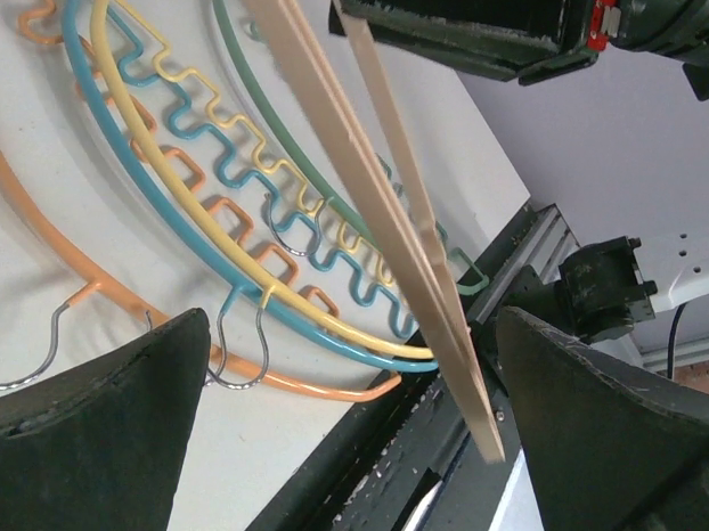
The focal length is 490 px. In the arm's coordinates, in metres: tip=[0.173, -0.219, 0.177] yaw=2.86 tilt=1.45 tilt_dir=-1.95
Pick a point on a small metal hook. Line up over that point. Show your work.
Small metal hook: at (246, 385)
Where the gripper would land: (142, 418)
Gap right in the picture ~ 0.040 m
Gap up in the picture ~ 0.018 m
Picture right, in the arm's axes = (cos(yaw), sin(yaw)) = (cos(2.86), sin(2.86)) = (-0.961, 0.278)
Picture up, in the arm's axes = (-sin(yaw), cos(yaw)) = (-0.278, -0.961)
Move = gap right * picture right + gap up * picture up = 0.040 * (-0.961, 0.278) + 0.018 * (-0.278, -0.961) = (-0.043, -0.006) m
New position = tip + move = (0.173, -0.219) + (-0.043, -0.006) = (0.130, -0.225) m
Distance to move = sqrt((-0.043)**2 + (-0.006)**2) = 0.043 m
Already lined up (within 0.02 m)? 0.043 >= 0.02, so no
